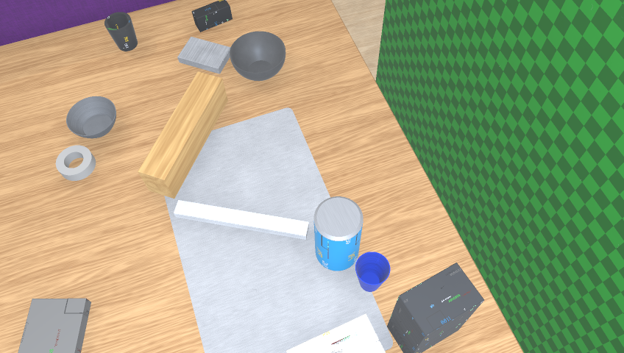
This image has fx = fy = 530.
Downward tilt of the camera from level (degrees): 60
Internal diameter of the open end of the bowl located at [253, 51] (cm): 9.8
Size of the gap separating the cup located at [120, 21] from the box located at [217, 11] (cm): 11.3
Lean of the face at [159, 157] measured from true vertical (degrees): 90
